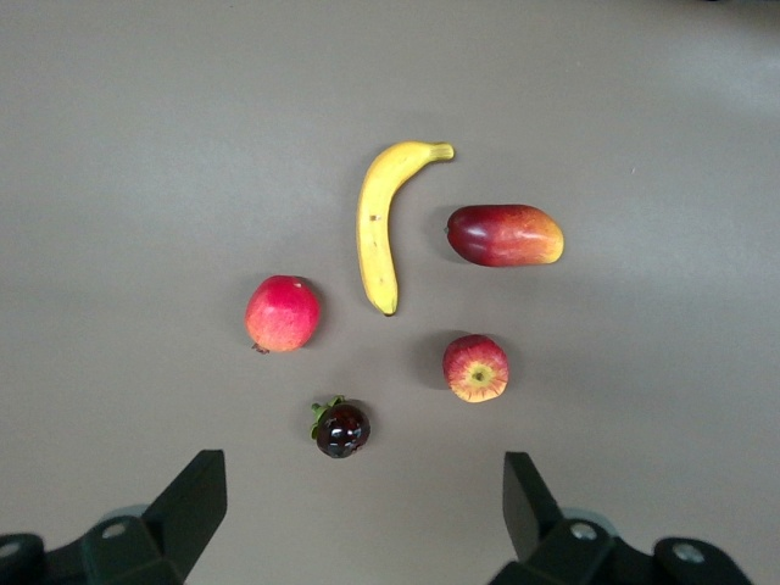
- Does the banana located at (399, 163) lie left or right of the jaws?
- right
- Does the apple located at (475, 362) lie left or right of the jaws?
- right
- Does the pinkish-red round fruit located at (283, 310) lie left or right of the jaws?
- left
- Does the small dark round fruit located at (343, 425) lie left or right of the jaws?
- left
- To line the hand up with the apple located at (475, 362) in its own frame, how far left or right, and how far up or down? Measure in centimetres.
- In the gripper's frame, pointing the fingers straight at the apple located at (475, 362) calls for a shift of 9.3 cm right and 3.2 cm down.
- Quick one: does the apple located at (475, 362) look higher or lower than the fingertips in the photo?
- In the photo, the apple located at (475, 362) appears higher than the fingertips.
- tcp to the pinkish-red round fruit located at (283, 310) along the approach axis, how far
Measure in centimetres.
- 31.3 cm in the pointing direction.
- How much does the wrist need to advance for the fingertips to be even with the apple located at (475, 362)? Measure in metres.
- Roughly 0.317 m.
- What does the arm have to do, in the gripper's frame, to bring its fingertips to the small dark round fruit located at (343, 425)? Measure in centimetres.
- Move the gripper 4.5 cm left, 10.7 cm down and 33.8 cm forward.
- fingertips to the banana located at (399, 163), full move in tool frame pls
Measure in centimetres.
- Using the gripper's own axes, the move from the fingertips to the banana located at (399, 163) is 1.5 cm right, 17.0 cm up and 33.6 cm forward.
